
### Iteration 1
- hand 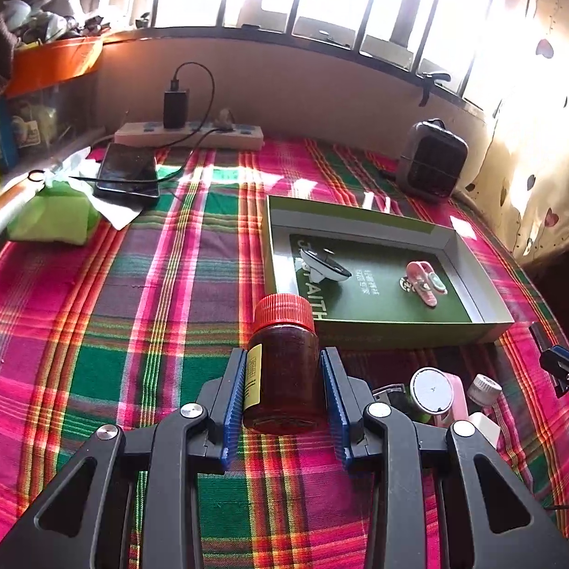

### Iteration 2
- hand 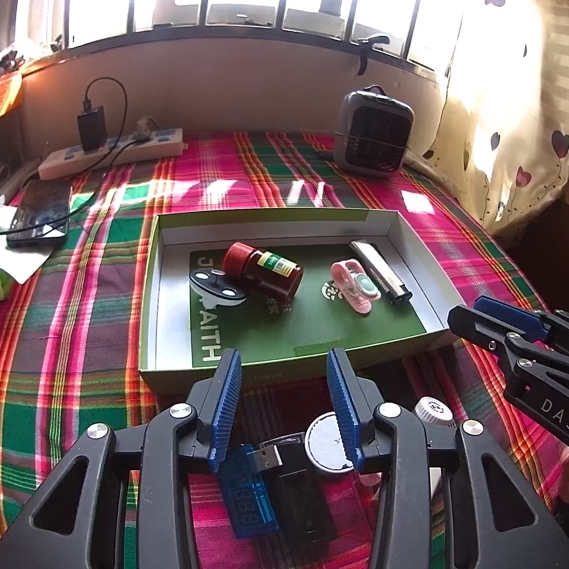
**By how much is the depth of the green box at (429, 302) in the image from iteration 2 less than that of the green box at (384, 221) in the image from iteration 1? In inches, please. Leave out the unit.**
2.0

